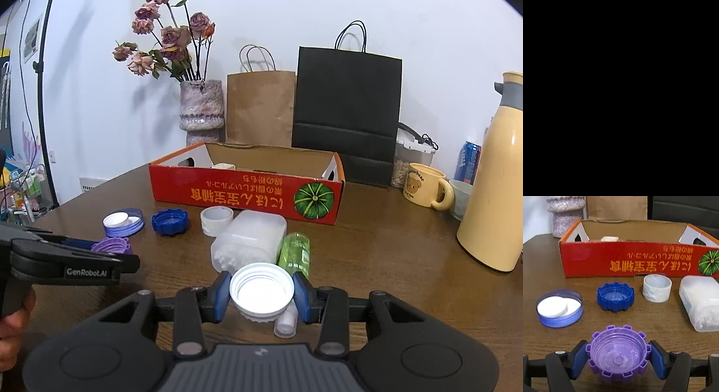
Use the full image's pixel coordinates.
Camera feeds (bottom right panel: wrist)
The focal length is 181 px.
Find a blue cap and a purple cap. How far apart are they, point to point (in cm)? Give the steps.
Blue cap: pixel (615, 295), depth ≈ 26.8 cm
Purple cap: pixel (619, 352), depth ≈ 14.6 cm
Offset in the image plane ≈ 5.1 cm
Depth offset = 26.8 − 14.6 = 12.2 cm
Distance = √(offset in the image plane² + depth offset²) = √(5.1² + 12.2²) = 13.2 cm
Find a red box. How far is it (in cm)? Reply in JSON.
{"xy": [643, 259], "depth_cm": 32.3}
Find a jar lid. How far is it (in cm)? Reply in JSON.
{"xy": [559, 308], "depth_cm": 23.2}
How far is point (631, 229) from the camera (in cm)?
51.1
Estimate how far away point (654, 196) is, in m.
0.49
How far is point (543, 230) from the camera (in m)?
0.67
